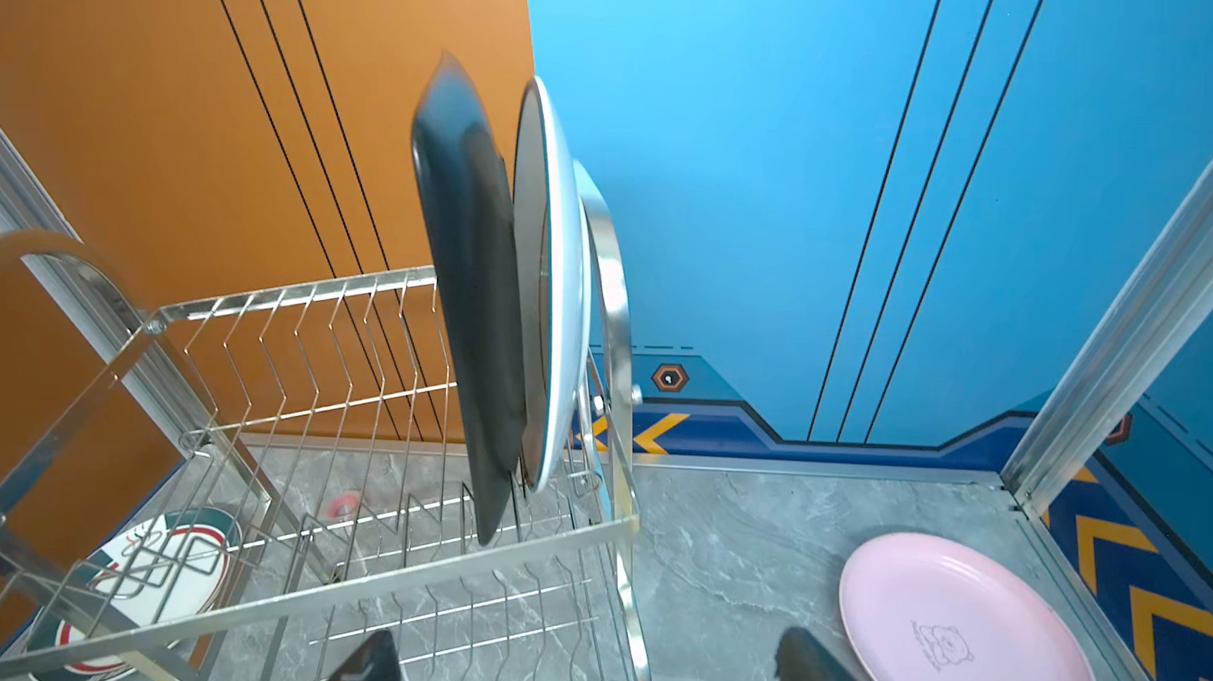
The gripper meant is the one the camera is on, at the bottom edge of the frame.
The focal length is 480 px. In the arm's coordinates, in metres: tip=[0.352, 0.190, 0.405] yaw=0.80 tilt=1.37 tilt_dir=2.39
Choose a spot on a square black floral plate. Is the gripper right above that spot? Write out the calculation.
Square black floral plate: pixel (468, 302)
Spot straight below the gripper: below the picture
Offset right in the picture ≈ -0.038 m
Offset up in the picture ≈ 0.105 m
Picture right, in the arm's axes = (cos(yaw), sin(yaw)) = (cos(0.80), sin(0.80)) = (0.697, 0.717)
Picture up, in the arm's axes = (-sin(yaw), cos(yaw)) = (-0.717, 0.697)
Move = offset right × picture right + offset up × picture up = -0.038 × (0.697, 0.717) + 0.105 × (-0.717, 0.697) = (-0.102, 0.046) m
Target = tip + move = (0.352, 0.190) + (-0.102, 0.046) = (0.250, 0.236) m
Length of the move = √((-0.102)² + 0.046²) = 0.112 m
Lined up (within 0.02 m)? 0.112 ≥ 0.02, so no
